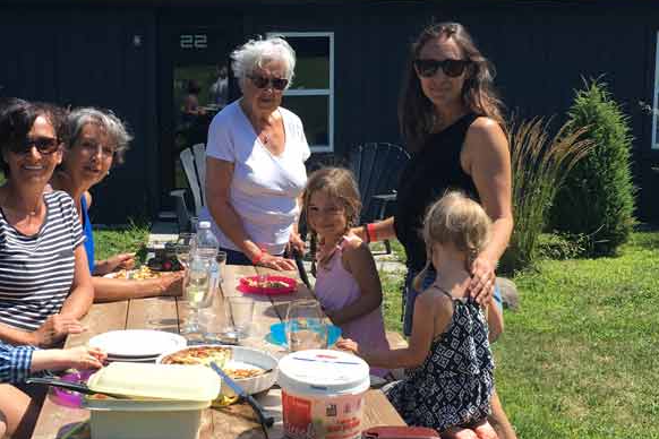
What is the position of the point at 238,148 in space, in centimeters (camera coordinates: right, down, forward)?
(-39, -30, 368)

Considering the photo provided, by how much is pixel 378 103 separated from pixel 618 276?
149 inches

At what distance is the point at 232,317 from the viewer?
2786 mm

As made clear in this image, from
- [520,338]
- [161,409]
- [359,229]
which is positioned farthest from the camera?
[520,338]

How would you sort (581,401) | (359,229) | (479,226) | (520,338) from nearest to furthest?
(479,226) < (359,229) < (581,401) < (520,338)

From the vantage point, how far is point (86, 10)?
9660mm

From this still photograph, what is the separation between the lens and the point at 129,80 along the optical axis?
32.3ft

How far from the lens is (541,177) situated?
25.4ft

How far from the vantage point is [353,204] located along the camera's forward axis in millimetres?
3325

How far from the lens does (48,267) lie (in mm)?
3020

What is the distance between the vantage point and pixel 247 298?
3.23 metres

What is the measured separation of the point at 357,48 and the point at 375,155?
138cm

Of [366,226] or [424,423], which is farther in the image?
[366,226]

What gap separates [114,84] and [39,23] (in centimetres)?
108

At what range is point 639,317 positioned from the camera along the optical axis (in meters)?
6.22

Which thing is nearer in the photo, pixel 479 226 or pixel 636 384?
pixel 479 226

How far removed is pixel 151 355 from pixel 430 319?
0.85 metres

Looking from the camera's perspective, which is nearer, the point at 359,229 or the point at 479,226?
the point at 479,226

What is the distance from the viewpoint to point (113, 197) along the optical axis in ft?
32.9

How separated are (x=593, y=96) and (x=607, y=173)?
2.58 feet

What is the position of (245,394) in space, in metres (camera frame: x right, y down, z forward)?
(-0.22, 0.44, 2.23)

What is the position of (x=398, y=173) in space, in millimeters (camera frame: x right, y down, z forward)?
(763, -518, 9867)

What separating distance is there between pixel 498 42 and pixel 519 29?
0.28m
